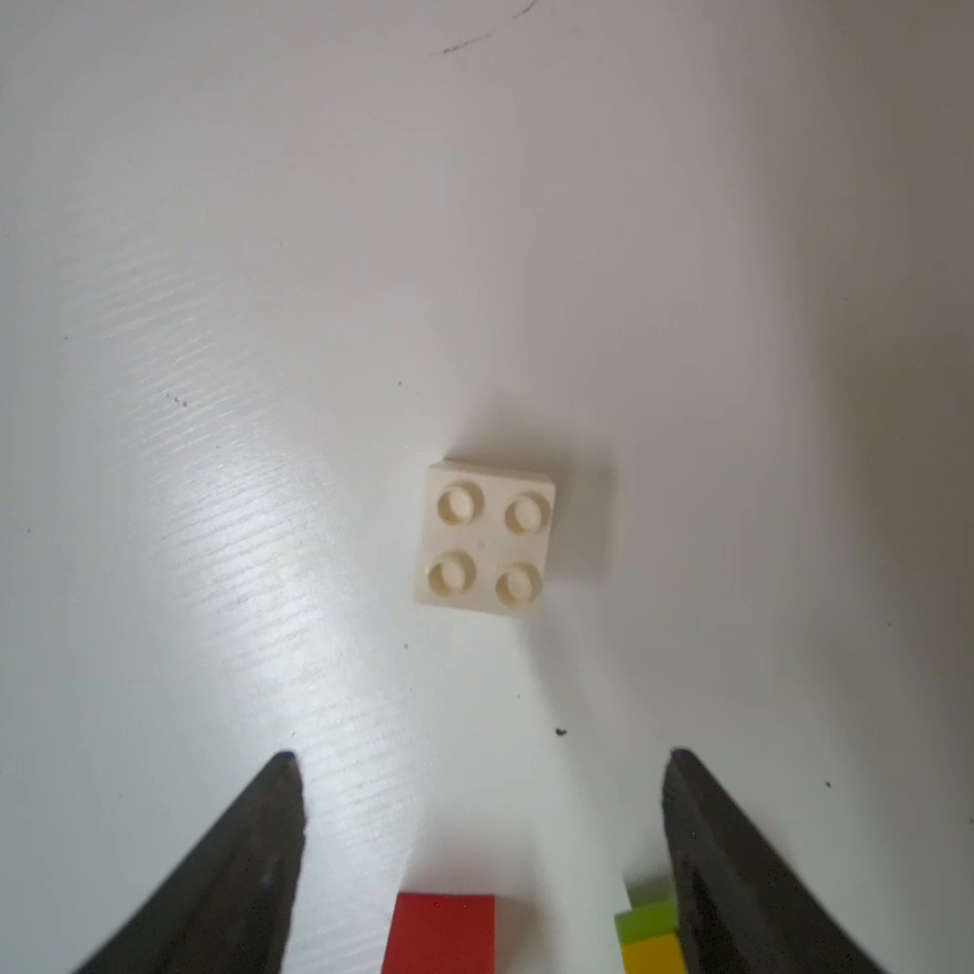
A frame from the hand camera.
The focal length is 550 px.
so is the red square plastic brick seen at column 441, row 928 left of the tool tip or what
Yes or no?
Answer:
yes
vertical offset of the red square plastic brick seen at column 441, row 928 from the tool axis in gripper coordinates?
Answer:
The up/down move of the end effector in its own frame that lines it up with the red square plastic brick seen at column 441, row 928 is 0.099 metres down.
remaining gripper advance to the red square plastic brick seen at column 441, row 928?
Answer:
The red square plastic brick seen at column 441, row 928 is 0.030 metres ahead.
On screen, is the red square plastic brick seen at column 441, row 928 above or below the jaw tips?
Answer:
In the shot, the red square plastic brick seen at column 441, row 928 is below the jaw tips.
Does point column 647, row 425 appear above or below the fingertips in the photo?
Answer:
Point column 647, row 425 appears above the fingertips in the photo.
